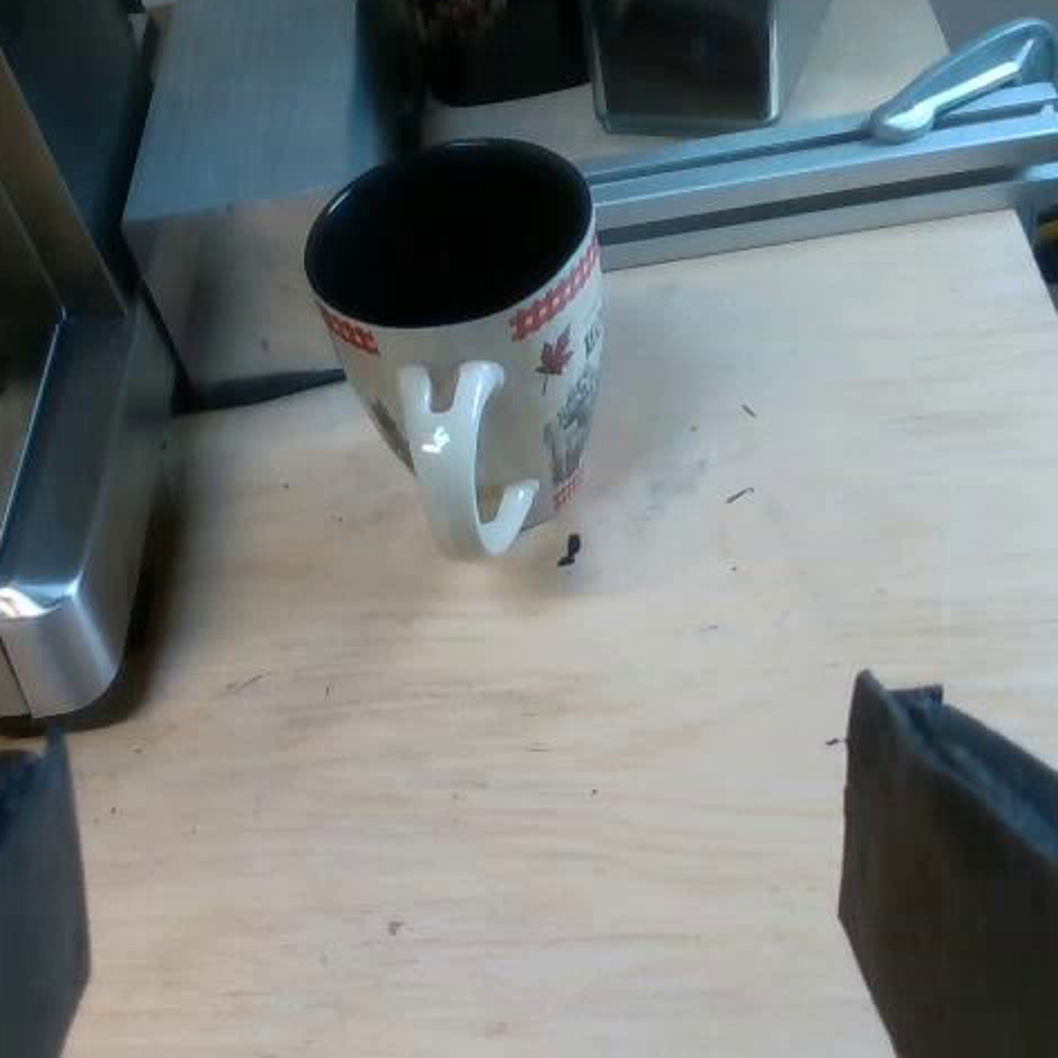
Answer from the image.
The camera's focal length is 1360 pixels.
[INFO] the counter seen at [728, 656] range from camera: 402 mm.
[INFO] estimated width of the white mug: 78 mm.
[INFO] viewer distance to the white mug: 361 mm.
[INFO] the white mug actual length: 121 mm.
